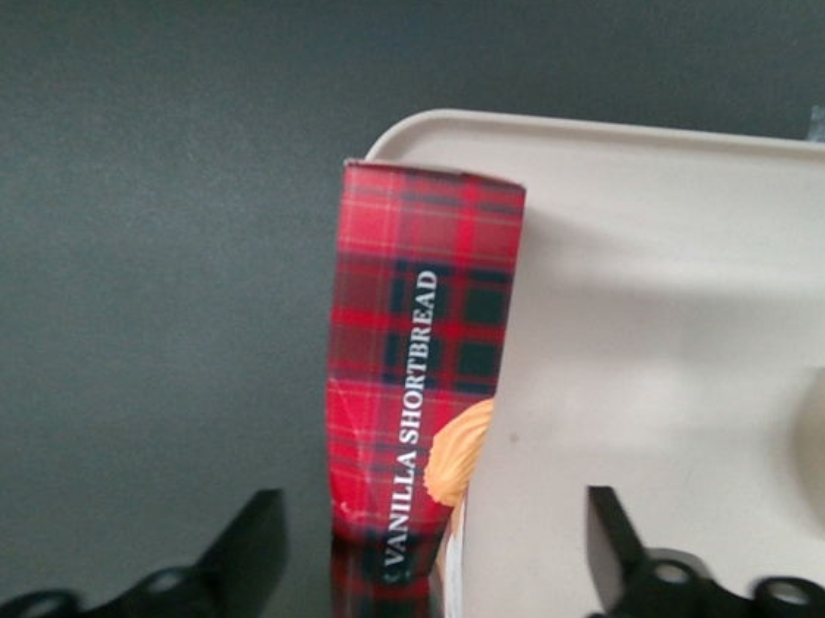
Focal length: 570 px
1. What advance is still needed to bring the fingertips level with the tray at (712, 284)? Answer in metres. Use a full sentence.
The axial distance from the jaws to the tray at (712, 284) is 0.087 metres.
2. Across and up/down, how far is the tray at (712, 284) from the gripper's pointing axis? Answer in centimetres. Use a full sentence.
The alignment correction needed for the tray at (712, 284) in the gripper's own frame is 11.4 centimetres right and 5.2 centimetres up.
